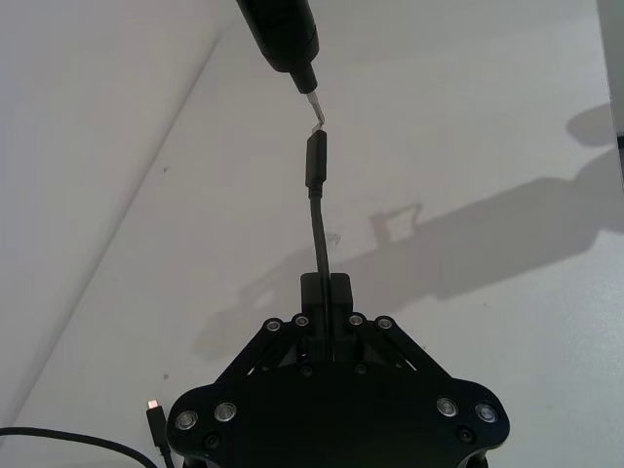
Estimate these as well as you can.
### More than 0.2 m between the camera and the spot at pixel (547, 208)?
yes

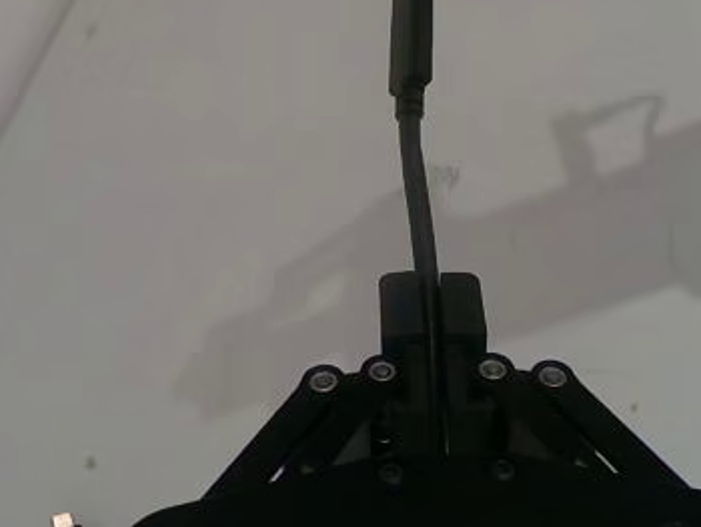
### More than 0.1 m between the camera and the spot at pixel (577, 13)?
yes

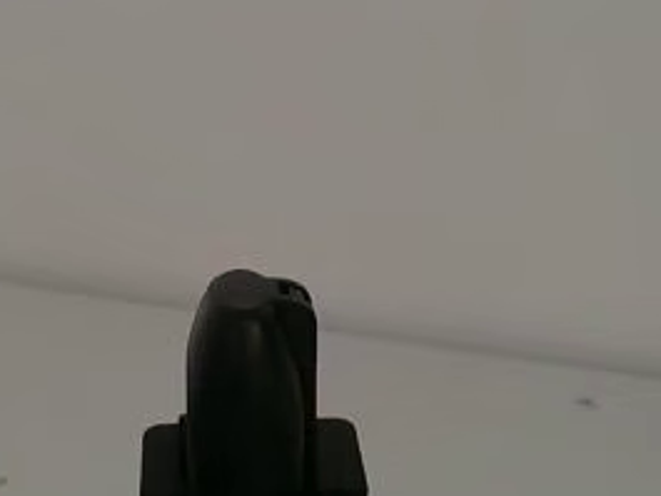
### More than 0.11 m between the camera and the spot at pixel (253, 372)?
yes

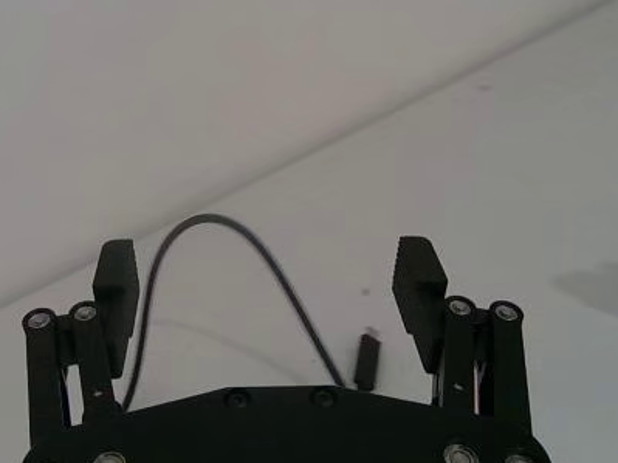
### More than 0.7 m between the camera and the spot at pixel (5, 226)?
no

